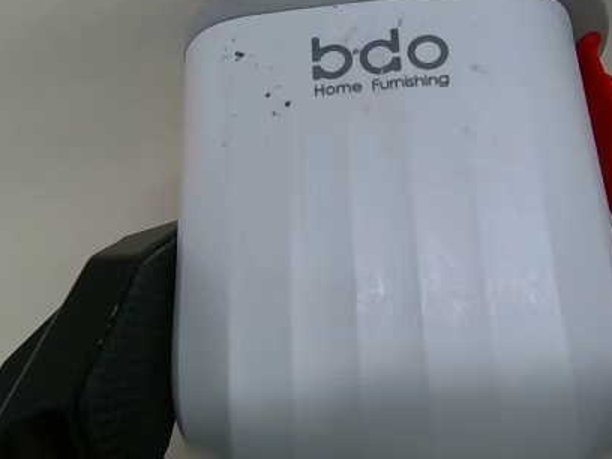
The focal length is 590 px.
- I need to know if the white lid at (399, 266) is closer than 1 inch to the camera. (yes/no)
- no
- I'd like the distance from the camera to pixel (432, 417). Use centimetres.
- In this image, the depth of pixel (432, 417) is roughly 6.6 centimetres.
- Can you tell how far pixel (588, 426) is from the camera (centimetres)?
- Pixel (588, 426) sits 6.6 centimetres from the camera.
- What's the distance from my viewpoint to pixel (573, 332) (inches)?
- Seen from the camera, pixel (573, 332) lies at a depth of 2.6 inches.
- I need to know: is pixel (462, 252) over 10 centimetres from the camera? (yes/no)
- no
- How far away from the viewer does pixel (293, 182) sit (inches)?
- Pixel (293, 182) is at a depth of 3.0 inches.
